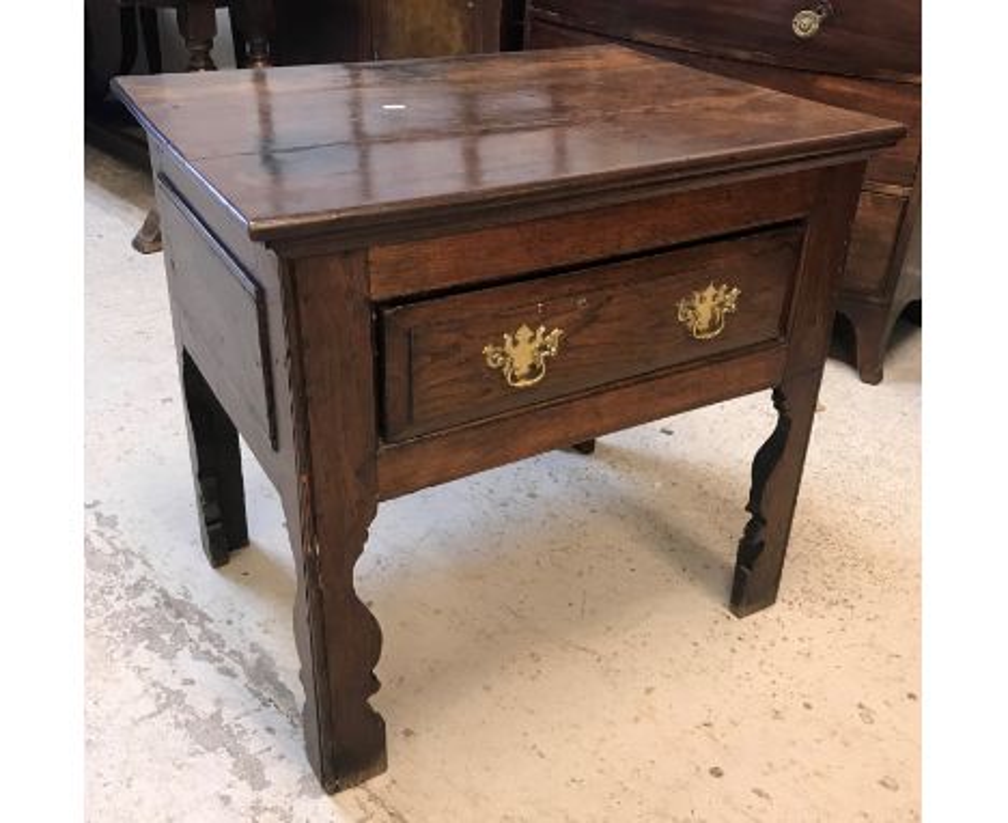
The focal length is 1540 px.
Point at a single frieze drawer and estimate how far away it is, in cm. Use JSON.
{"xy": [580, 328], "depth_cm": 178.9}
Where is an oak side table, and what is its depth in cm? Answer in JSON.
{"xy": [483, 291], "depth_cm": 169.1}
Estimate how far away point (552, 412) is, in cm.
183.1
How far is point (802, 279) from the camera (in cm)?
195.7
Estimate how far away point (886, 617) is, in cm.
225.6
